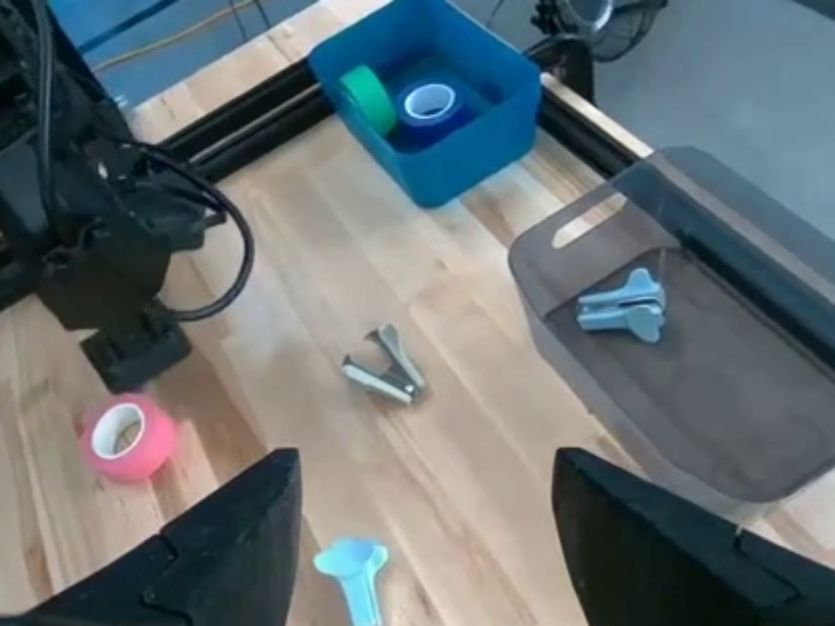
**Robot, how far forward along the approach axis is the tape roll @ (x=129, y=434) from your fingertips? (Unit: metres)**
0.340 meters.

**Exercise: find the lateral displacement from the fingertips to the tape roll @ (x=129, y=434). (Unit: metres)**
Left 0.195 meters.

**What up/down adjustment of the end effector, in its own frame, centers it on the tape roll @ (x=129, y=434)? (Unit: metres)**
Down 0.163 meters.

